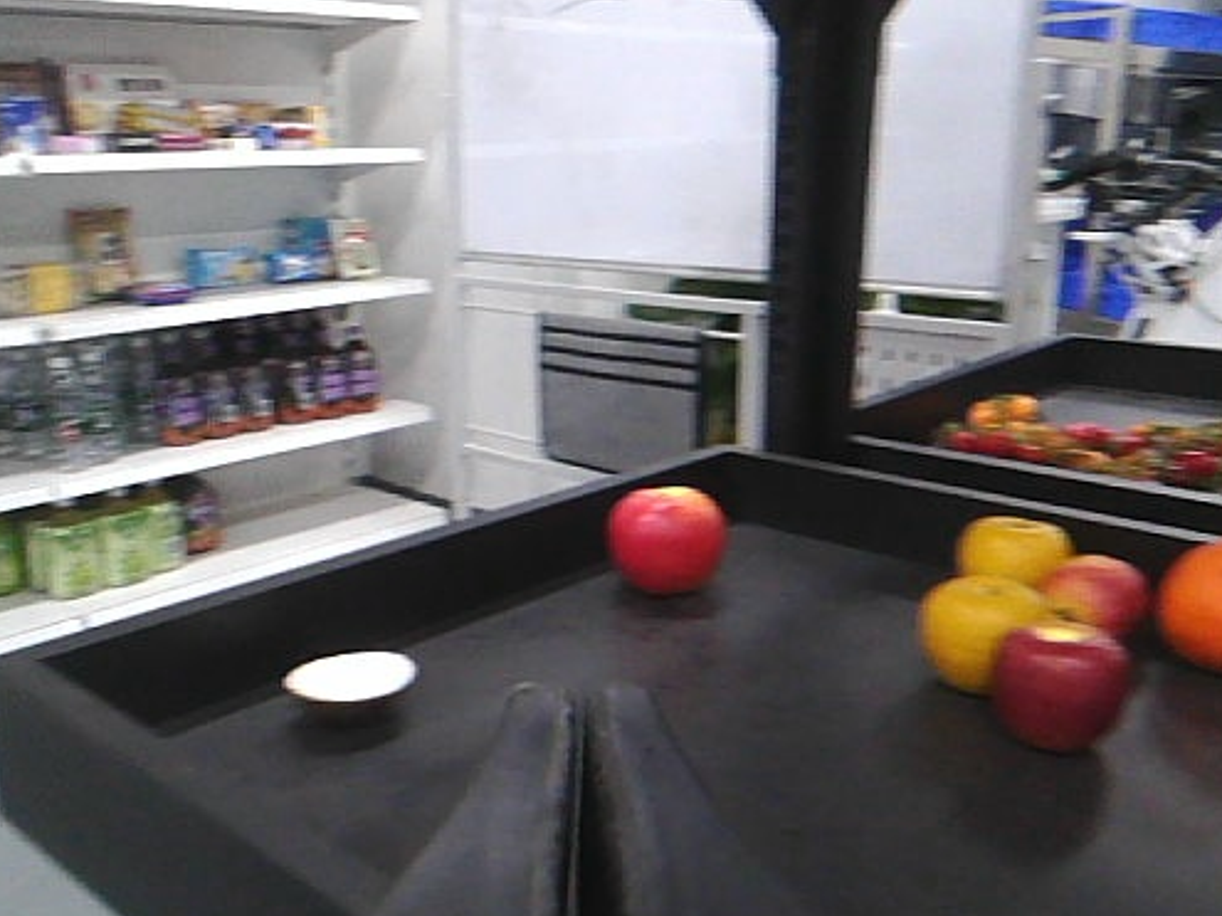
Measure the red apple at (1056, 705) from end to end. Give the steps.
Real span ~ 7.9 cm
Opposite edges: (1048, 750), (1073, 624)
Apparent span = sqrt((1073 - 1048)**2 + (750 - 624)**2) = 128 px
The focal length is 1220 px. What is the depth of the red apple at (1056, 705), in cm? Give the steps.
Depth = focal length * real span / apparent span = 1220 * 7.9 / 128 = 75.3 cm
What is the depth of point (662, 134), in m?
2.17
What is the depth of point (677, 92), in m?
2.13
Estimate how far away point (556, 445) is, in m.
2.46
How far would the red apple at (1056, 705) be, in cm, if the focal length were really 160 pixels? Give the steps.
Depth = focal length * real span / apparent span = 160 * 7.9 / 128 = 9.9 cm
